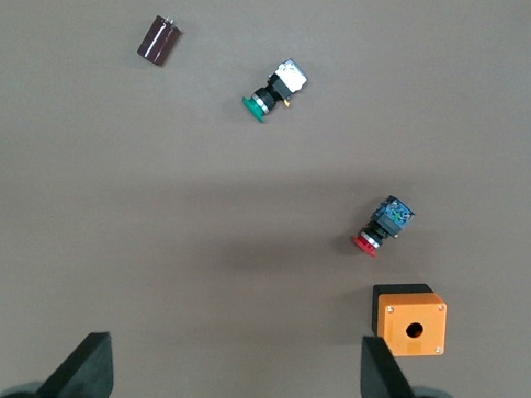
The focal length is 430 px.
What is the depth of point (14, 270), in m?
0.579
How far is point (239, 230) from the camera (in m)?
0.569
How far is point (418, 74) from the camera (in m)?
0.530
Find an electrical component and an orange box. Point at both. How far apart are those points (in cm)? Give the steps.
Electrical component: at (289, 79), depth ≈ 50.5 cm
Orange box: at (408, 309), depth ≈ 52.8 cm
Difference in the image plane ≈ 31.9 cm
Depth difference = 52.8 − 50.5 = 2.3 cm
Straight-line distance = √(difference in the image plane² + depth difference²) = √(31.9² + 2.3²) = 32.0 cm
